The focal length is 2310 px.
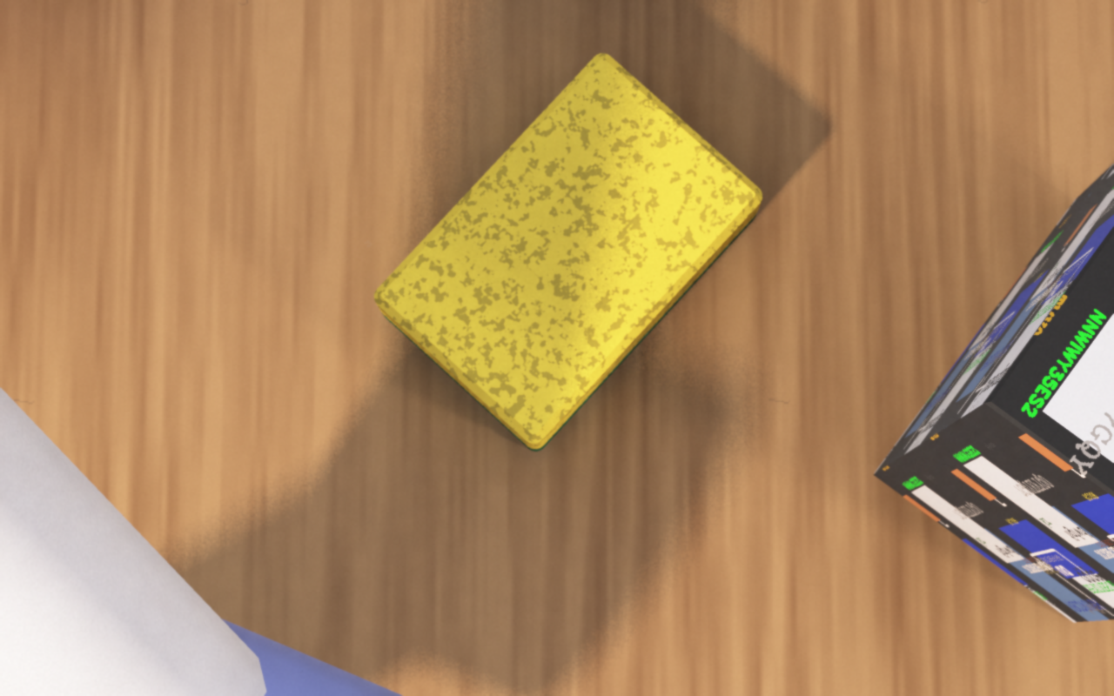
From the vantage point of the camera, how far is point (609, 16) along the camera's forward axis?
615mm

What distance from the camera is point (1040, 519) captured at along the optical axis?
495 mm

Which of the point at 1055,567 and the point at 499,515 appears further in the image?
the point at 499,515

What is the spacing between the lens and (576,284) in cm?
57.9

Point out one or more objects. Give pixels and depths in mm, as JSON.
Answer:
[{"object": "sponge", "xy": [568, 251], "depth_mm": 581}]

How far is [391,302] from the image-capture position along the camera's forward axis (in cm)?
58.0

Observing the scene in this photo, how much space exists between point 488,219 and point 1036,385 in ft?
0.627

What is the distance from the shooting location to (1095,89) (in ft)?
2.003

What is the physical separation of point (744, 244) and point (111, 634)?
0.738ft

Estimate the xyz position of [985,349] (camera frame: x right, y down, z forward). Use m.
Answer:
(0.098, 0.000, 0.527)

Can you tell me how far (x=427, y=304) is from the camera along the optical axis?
1.901ft

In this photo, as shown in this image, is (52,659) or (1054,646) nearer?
(52,659)

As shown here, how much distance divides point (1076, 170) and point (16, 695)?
31.2 centimetres

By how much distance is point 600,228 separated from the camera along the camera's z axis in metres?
0.581

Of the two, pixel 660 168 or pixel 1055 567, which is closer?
pixel 1055 567

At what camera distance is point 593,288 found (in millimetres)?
579

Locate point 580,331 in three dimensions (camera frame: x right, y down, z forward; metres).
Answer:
(0.006, -0.004, 0.578)

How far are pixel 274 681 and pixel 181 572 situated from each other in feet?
0.357
